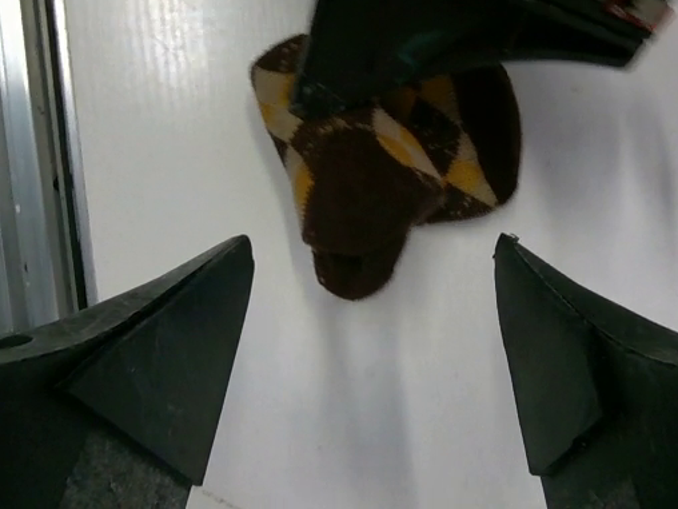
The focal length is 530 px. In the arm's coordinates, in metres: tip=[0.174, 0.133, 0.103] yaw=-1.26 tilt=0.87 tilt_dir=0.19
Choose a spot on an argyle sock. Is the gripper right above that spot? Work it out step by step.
Argyle sock: pixel (446, 127)
Going straight down, the gripper lands at: (358, 235)
Gap right in the image: about 0.041 m
Gap up in the image: about 0.043 m
Image right, in the arm's axes = (cos(yaw), sin(yaw)) = (cos(-1.26), sin(-1.26)) = (0.306, -0.952)
Image up, in the arm's axes = (-sin(yaw), cos(yaw)) = (0.952, 0.306)
Move = gap right * image right + gap up * image up = 0.041 * (0.306, -0.952) + 0.043 * (0.952, 0.306) = (0.053, -0.026) m
Target = tip + move = (0.174, 0.133) + (0.053, -0.026) = (0.227, 0.107) m
Distance to move = sqrt(0.053^2 + (-0.026)^2) = 0.059 m
Lined up (within 0.02 m)? 0.059 >= 0.02, so no
